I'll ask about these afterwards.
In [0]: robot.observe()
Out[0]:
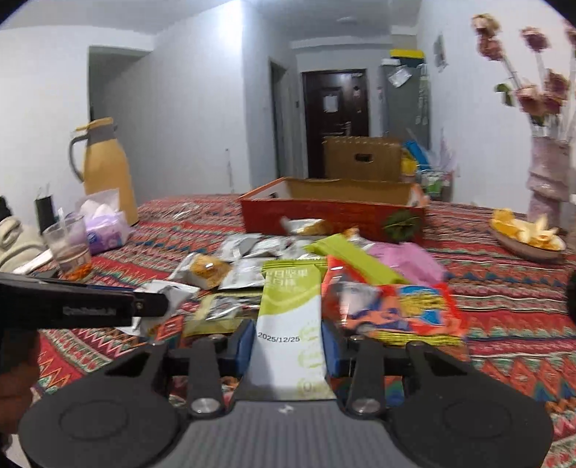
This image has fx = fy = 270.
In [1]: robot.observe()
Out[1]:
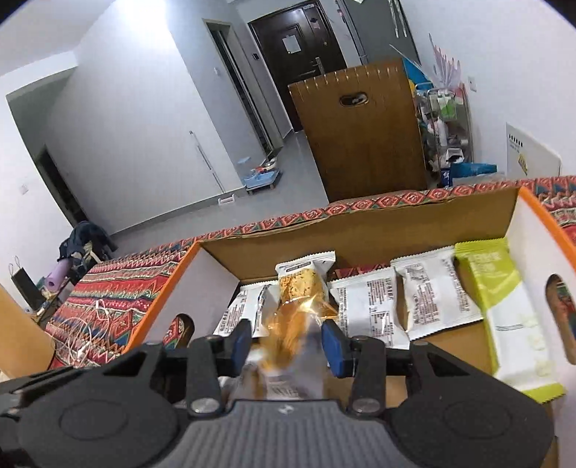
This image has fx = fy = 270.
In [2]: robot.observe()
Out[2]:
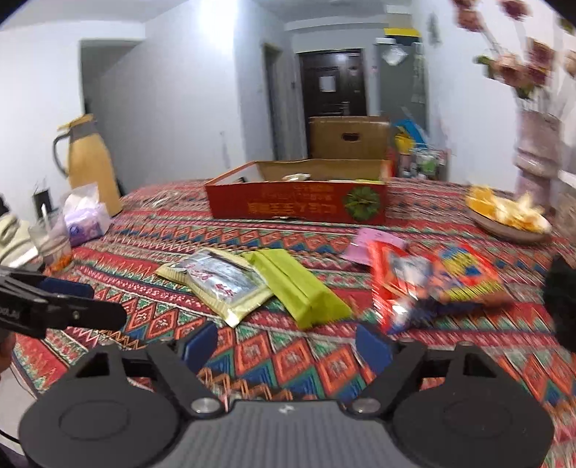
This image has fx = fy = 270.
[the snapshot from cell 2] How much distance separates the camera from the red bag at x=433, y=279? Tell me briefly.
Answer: Depth: 0.22 meters.
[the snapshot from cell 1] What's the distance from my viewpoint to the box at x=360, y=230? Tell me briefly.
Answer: Around 0.23 meters.
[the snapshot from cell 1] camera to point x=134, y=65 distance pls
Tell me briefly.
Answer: About 2.02 meters from the camera.
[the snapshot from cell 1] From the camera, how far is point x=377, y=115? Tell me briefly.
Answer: Looks like 0.78 meters.
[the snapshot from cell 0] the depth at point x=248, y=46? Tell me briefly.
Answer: Maybe 2.61 meters.
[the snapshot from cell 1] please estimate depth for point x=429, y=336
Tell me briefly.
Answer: Maybe 0.17 meters.
